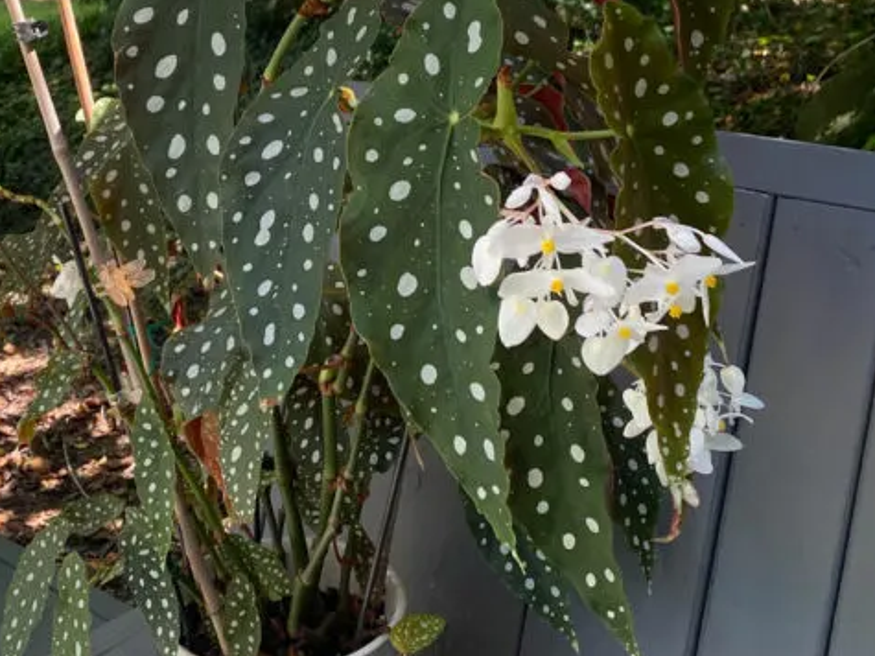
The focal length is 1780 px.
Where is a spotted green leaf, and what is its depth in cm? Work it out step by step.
Pixel: (433, 234)
Edge pixels: (422, 2), (496, 533)
Span in the image = √((496 − 422)² + (533 − 2)²) = 536 px
Real span ≈ 30.6 cm
Distance = focal length × real span / span in the image = 1780 × 30.6 / 536 = 101.6 cm
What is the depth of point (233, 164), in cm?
111.0
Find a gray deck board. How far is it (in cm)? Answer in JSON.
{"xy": [781, 551], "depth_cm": 131.9}
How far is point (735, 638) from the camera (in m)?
1.338
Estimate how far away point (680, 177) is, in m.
1.066
